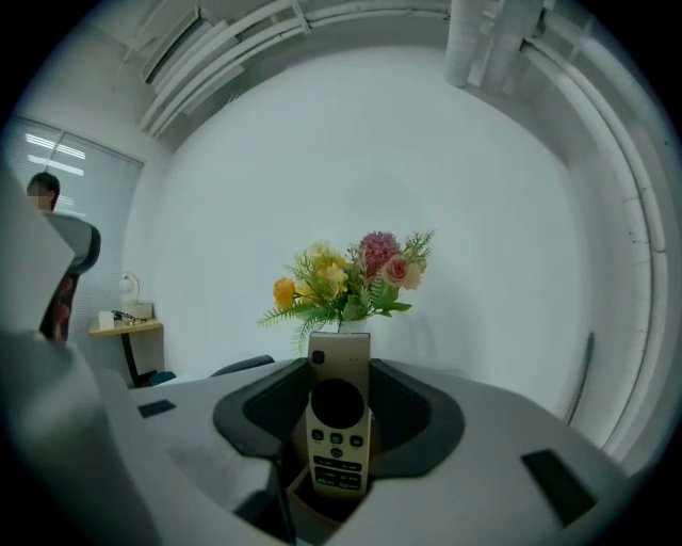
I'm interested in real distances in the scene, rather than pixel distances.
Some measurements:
> Compute the norm of the vector from the point at column 289, row 352 to the point at column 367, row 209. Round it.
Around 55 centimeters.
> From this vantage point, how far off is the point at column 367, row 209? Round it.
48 centimeters or so.
> If you measured straight from the point at column 345, row 134 to the point at column 245, row 295 with a ruler, what would you get? Round it.
75 centimeters
> Which lies at the greater depth: the point at column 458, row 362 or the point at column 289, row 352?
The point at column 289, row 352 is deeper.
> whats closer to the camera the point at column 445, row 181 or the point at column 238, row 348
It's the point at column 445, row 181.
> Estimate how far from the lens the point at column 245, row 295 is. Round it.
Roughly 59 centimeters from the viewpoint.
> Estimate depth: the point at column 345, row 134. Round it.
It's roughly 51 centimeters from the lens.
